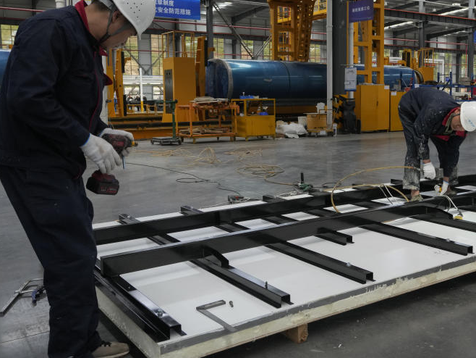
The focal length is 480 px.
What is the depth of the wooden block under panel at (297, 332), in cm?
223.2
